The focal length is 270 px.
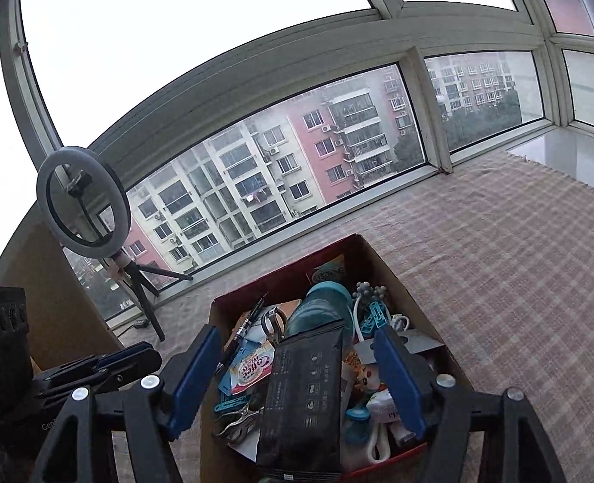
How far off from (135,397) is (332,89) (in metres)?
0.63

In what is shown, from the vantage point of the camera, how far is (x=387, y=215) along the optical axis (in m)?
0.56

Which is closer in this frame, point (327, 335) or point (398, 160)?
point (327, 335)

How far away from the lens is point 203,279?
643 millimetres

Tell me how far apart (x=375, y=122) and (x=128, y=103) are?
0.59 m

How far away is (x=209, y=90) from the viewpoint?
1.400 ft

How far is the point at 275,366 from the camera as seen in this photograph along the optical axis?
0.773ft

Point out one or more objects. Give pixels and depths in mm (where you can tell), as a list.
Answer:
- tripod [83,204]
- checked cloth [510,272]: 296 mm
- black pouch [301,406]: 183 mm
- teal bottle [318,306]: 273 mm

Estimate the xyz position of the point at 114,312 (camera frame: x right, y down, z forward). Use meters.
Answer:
(-0.604, 0.225, 0.696)

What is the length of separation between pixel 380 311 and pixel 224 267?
0.45 meters

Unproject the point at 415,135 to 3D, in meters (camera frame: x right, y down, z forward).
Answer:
(0.311, -0.284, 0.609)

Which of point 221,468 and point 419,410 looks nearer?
point 419,410

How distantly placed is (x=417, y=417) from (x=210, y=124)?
561mm

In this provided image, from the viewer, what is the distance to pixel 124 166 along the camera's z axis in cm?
45.6

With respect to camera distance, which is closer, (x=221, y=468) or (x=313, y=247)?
(x=221, y=468)

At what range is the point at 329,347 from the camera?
0.712ft

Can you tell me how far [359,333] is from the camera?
0.28 meters

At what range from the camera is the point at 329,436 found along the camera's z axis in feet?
0.49
